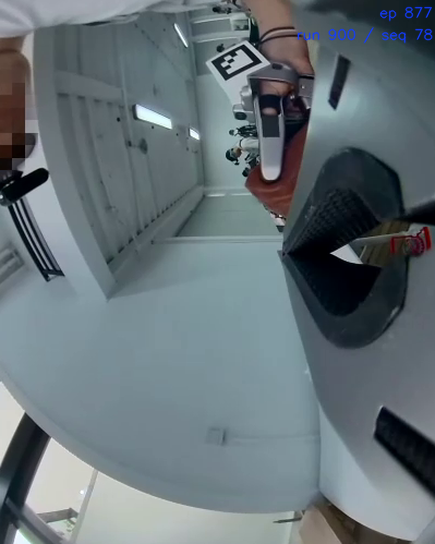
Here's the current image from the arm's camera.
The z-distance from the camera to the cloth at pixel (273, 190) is 17.7 centimeters.
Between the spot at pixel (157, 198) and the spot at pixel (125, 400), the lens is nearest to the spot at pixel (125, 400).
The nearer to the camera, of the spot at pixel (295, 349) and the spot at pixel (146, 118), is the spot at pixel (295, 349).
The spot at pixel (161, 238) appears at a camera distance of 227.7 centimeters.
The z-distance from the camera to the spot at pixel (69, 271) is 114.4 centimeters.
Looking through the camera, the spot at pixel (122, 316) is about 115.1 centimeters away.
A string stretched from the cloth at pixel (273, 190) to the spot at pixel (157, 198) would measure 280.4 centimeters.
